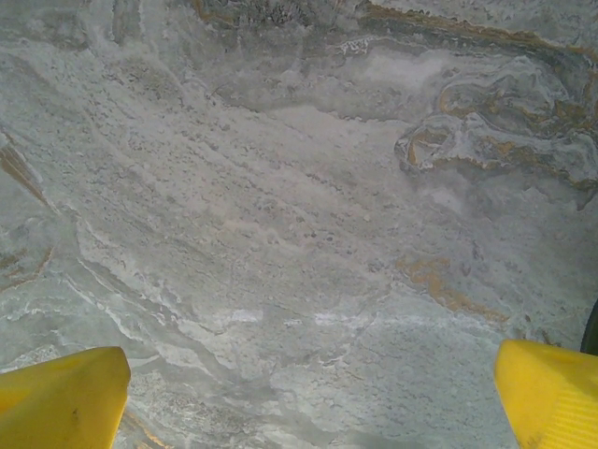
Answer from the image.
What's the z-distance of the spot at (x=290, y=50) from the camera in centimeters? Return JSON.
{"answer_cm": 16.1}
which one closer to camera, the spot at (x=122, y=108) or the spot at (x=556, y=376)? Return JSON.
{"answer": "spot at (x=556, y=376)"}
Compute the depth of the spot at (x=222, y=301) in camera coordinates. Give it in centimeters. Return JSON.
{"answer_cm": 18.9}
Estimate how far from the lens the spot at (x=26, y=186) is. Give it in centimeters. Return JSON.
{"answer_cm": 17.2}
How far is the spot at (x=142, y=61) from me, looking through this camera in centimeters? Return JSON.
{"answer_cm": 16.0}
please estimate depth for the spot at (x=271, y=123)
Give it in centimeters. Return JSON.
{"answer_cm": 16.8}
